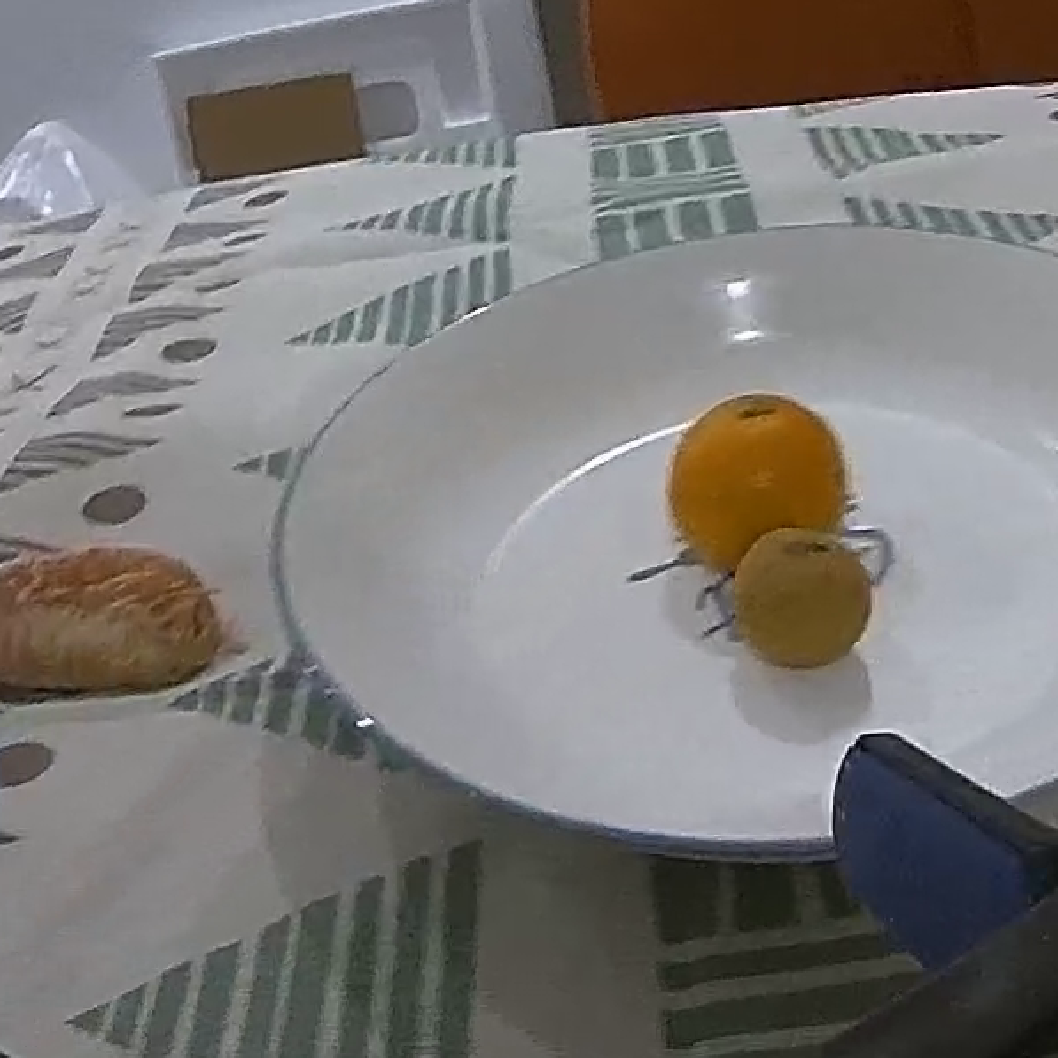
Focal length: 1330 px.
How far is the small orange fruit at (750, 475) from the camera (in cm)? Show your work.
Physical size ≈ 3.8 cm
Edge pixels: (670, 510), (836, 440)
Size in the image = √((836 - 670)² + (510 - 440)²) = 180 px
Depth = focal length × physical size / size in the image = 1330 × 3.8 / 180 = 28.1 cm
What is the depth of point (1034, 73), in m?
0.731
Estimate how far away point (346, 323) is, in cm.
43.0
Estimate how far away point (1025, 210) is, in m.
0.398
